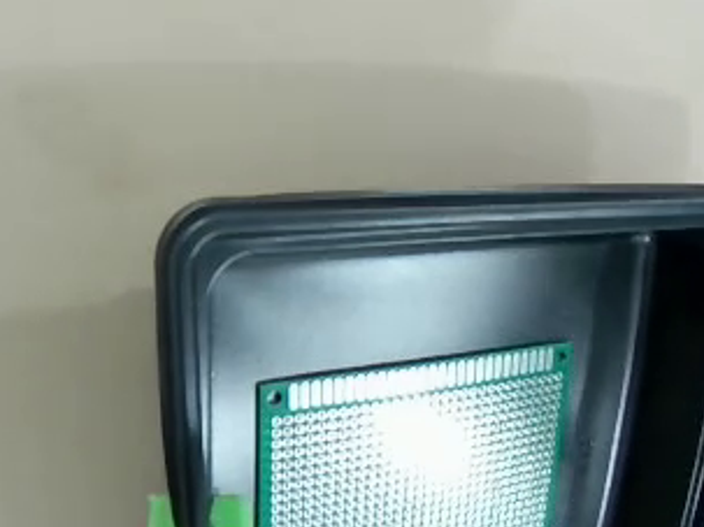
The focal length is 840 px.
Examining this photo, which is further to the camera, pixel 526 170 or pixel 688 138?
pixel 688 138

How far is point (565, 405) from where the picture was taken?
0.622ft

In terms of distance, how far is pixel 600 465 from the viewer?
20.0cm

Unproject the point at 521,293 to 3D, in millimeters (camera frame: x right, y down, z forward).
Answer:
(36, 6, 176)

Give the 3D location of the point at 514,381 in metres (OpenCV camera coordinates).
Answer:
(0.036, 0.025, 0.180)

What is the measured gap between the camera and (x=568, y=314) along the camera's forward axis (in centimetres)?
18.4

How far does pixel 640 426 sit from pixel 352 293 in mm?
86

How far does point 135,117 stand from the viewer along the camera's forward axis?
0.156 meters

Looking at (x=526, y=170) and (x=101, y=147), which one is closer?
(x=101, y=147)

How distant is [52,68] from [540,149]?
0.113 m

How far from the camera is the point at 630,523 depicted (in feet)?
0.651

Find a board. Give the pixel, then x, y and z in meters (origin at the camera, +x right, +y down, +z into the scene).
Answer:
[424, 500], at (0.017, 0.051, 0.177)

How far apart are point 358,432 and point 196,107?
7.2 centimetres

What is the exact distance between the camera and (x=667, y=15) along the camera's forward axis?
8.14 inches

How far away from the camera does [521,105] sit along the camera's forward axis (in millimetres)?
192

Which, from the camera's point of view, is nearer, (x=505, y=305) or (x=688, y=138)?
(x=505, y=305)

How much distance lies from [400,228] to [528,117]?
0.077 metres

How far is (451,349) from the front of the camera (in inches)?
6.77
